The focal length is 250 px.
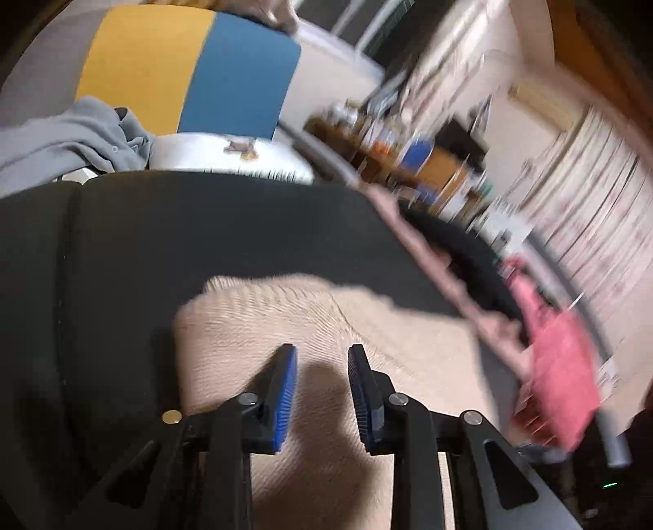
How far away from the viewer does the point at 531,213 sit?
2.016 meters

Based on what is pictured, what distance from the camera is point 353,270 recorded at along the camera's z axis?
334 mm

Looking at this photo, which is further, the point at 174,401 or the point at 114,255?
the point at 114,255

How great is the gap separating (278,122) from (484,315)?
0.931 meters

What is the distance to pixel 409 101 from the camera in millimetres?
1183

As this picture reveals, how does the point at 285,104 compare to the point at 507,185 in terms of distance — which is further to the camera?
the point at 507,185

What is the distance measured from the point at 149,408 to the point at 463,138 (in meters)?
2.663

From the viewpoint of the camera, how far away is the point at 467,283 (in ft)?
1.461

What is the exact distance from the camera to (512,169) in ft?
6.535

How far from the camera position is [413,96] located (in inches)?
45.34

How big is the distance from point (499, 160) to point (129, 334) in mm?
3159

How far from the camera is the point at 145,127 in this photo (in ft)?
1.711

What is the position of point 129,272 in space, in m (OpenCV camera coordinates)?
(-0.170, -0.008, 0.175)

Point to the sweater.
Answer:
(326, 326)

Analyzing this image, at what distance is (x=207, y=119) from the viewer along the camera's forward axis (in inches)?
25.43

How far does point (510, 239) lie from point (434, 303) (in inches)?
103.70

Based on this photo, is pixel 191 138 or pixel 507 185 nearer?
pixel 191 138

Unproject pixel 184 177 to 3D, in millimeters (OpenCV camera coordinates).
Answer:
(-198, -149, 300)
